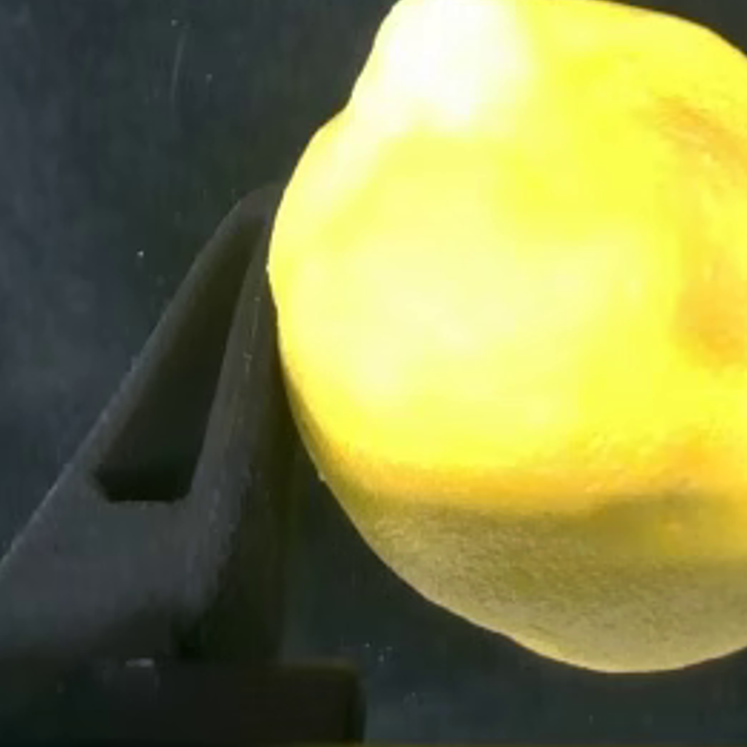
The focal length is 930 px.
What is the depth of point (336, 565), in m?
0.169
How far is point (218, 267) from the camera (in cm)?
10.2
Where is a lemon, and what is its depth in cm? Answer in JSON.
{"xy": [588, 359], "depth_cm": 7.6}
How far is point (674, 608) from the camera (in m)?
0.090
